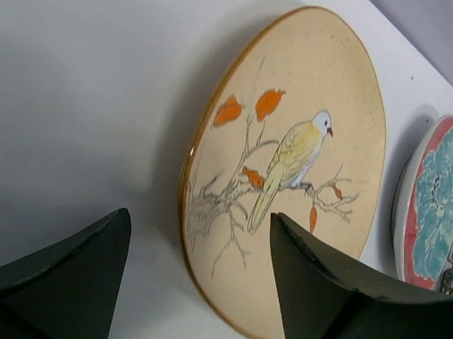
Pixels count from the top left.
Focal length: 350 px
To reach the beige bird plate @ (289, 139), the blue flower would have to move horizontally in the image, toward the left.
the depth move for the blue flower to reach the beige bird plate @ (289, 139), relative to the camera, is closer
